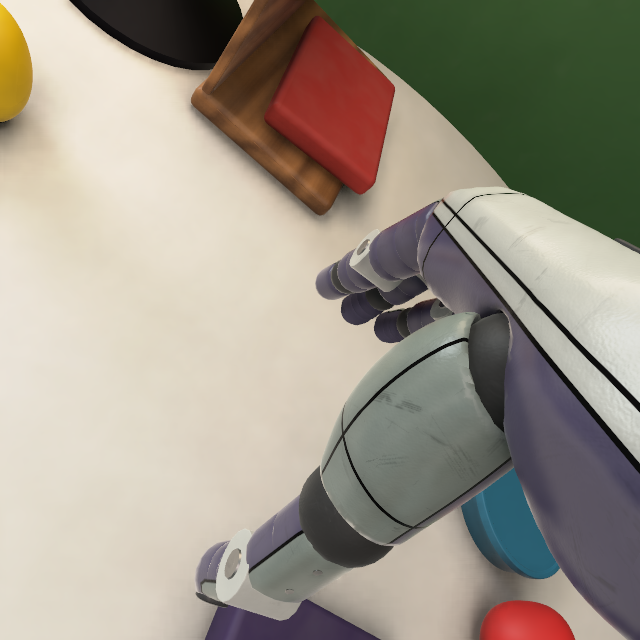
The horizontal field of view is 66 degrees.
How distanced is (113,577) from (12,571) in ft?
0.18

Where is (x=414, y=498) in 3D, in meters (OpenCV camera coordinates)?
(0.017, 0.031, 0.087)

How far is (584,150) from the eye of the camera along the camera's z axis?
1.05 metres

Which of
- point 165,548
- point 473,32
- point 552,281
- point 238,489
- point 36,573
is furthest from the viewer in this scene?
point 473,32

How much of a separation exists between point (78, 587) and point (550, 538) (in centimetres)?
31.6

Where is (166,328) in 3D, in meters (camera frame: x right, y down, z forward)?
(-0.122, 0.007, 0.392)

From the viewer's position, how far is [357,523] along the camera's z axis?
0.09 m

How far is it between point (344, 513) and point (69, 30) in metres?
0.51

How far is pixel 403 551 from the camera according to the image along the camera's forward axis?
1.478ft

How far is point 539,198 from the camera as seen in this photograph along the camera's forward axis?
3.795ft

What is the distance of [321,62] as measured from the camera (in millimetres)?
574

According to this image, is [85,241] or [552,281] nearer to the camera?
[552,281]

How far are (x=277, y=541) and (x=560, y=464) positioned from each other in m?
0.07

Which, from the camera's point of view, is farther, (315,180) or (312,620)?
(315,180)

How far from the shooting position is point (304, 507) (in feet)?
0.34

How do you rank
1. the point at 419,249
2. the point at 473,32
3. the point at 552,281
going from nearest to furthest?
the point at 552,281 → the point at 419,249 → the point at 473,32

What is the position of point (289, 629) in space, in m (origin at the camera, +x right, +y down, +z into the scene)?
(-0.020, 0.204, 0.326)

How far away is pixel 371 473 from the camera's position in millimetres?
89

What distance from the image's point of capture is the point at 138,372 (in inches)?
14.38

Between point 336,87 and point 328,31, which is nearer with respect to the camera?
point 336,87

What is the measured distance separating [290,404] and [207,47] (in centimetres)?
38.6

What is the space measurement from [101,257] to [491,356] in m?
0.36

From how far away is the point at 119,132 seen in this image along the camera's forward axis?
1.426 feet
